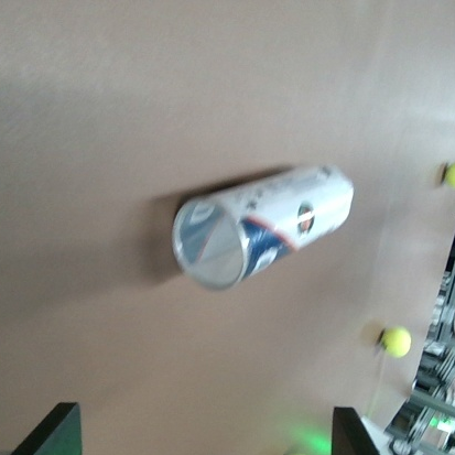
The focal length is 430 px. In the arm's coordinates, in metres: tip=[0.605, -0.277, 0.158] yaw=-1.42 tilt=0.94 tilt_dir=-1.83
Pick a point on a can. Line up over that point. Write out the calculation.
Can: pixel (231, 231)
Spot straight below the gripper: (1, 305)
Error right in the picture: about 0.155 m
Error up in the picture: about 0.016 m
Picture right, in the arm's axes = (cos(yaw), sin(yaw)) = (cos(-1.42), sin(-1.42)) = (0.150, -0.989)
Picture up, in the arm's axes = (-sin(yaw), cos(yaw)) = (0.989, 0.150)
Move = error right * picture right + error up * picture up = 0.155 * (0.150, -0.989) + 0.016 * (0.989, 0.150) = (0.039, -0.151) m
Goal = tip + move = (0.605, -0.277) + (0.039, -0.151) = (0.644, -0.428) m
Length of the move = sqrt(0.039^2 + (-0.151)^2) = 0.156 m
Lined up before moving (within 0.02 m)? 0.156 >= 0.02, so no
